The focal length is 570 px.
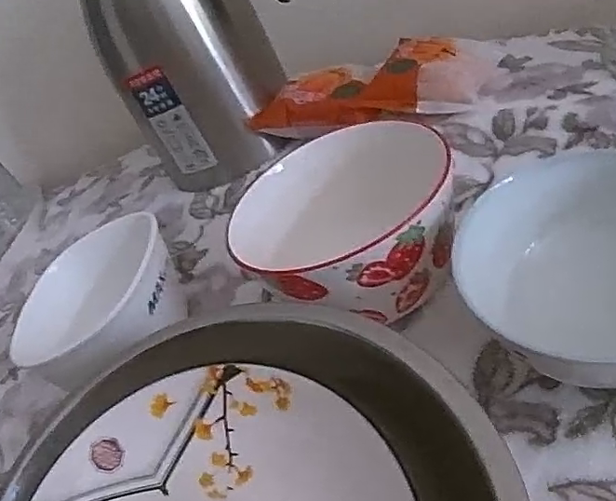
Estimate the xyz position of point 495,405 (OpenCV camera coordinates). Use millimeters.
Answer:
(75, 62, 214)

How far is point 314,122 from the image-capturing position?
42.5cm

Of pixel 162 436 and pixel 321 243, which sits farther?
pixel 321 243

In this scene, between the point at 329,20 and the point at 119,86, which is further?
the point at 329,20

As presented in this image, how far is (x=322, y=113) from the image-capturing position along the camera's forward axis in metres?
0.42

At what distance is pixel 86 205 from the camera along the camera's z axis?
0.60m

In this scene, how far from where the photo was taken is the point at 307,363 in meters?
0.20

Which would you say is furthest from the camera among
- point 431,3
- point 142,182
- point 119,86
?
point 142,182

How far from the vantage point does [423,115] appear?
40.5 centimetres

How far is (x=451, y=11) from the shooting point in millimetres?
504

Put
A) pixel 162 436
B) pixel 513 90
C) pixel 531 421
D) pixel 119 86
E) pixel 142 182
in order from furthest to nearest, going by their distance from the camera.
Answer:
pixel 142 182, pixel 119 86, pixel 513 90, pixel 162 436, pixel 531 421

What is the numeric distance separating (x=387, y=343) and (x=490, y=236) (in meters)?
0.07

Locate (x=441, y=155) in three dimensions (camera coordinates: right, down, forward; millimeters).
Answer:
(61, -46, 262)

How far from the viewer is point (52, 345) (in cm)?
34.4

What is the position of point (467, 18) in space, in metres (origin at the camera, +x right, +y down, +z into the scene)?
(0.138, -0.229, 0.504)

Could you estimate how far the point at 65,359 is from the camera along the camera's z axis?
0.28 meters

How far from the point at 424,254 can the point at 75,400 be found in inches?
6.71

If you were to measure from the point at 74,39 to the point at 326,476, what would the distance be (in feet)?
1.95

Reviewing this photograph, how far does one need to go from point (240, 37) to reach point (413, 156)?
0.692 feet

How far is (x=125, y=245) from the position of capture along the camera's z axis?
36.4cm

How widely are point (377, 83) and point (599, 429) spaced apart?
0.29 m

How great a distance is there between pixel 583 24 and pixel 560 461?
44.9 centimetres

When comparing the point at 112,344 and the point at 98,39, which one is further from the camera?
the point at 98,39
